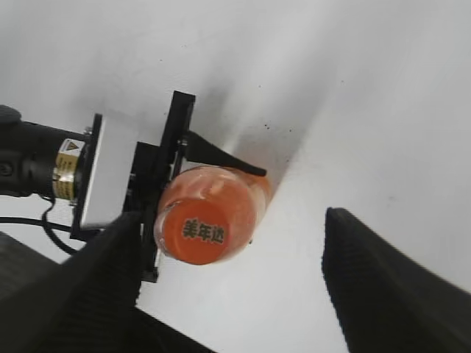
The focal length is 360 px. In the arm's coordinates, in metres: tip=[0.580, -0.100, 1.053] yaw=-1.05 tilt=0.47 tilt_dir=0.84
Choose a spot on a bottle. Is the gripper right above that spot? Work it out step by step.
Bottle: pixel (213, 206)
Going straight down, the gripper lands at: (252, 211)
Gap right in the picture: about -0.015 m
Gap up in the picture: about 0.006 m
Picture right, in the arm's axes = (cos(yaw), sin(yaw)) = (cos(-1.05), sin(-1.05)) = (0.498, -0.867)
Picture up, in the arm's axes = (-sin(yaw), cos(yaw)) = (0.867, 0.498)
Move = gap right * picture right + gap up * picture up = -0.015 * (0.498, -0.867) + 0.006 * (0.867, 0.498) = (-0.002, 0.016) m
Target = tip + move = (0.580, -0.100) + (-0.002, 0.016) = (0.578, -0.084) m
Length of the move = sqrt((-0.002)^2 + 0.016^2) = 0.016 m
Lined up (within 0.02 m)? 0.016 < 0.02, so yes
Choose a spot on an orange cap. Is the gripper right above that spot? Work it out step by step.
Orange cap: pixel (195, 227)
Going straight down, the gripper lands at: (252, 211)
Gap right in the picture: about -0.023 m
Gap up in the picture: about -0.003 m
Picture right, in the arm's axes = (cos(yaw), sin(yaw)) = (cos(-1.05), sin(-1.05)) = (0.498, -0.867)
Picture up, in the arm's axes = (-sin(yaw), cos(yaw)) = (0.867, 0.498)
Move = gap right * picture right + gap up * picture up = -0.023 * (0.498, -0.867) + (-0.003) * (0.867, 0.498) = (-0.014, 0.018) m
Target = tip + move = (0.580, -0.100) + (-0.014, 0.018) = (0.566, -0.082) m
Length of the move = sqrt((-0.014)^2 + 0.018^2) = 0.023 m
Lined up (within 0.02 m)? 0.023 >= 0.02, so no
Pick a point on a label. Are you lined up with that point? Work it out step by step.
Label: pixel (71, 148)
Going straight down, the gripper lands at: (252, 211)
Gap right in the picture: about -0.142 m
Gap up in the picture: about 0.039 m
Picture right, in the arm's axes = (cos(yaw), sin(yaw)) = (cos(-1.05), sin(-1.05)) = (0.498, -0.867)
Picture up, in the arm's axes = (-sin(yaw), cos(yaw)) = (0.867, 0.498)
Move = gap right * picture right + gap up * picture up = -0.142 * (0.498, -0.867) + 0.039 * (0.867, 0.498) = (-0.037, 0.143) m
Target = tip + move = (0.580, -0.100) + (-0.037, 0.143) = (0.543, 0.043) m
Length of the move = sqrt((-0.037)^2 + 0.143^2) = 0.148 m
Lined up (within 0.02 m)? 0.148 >= 0.02, so no
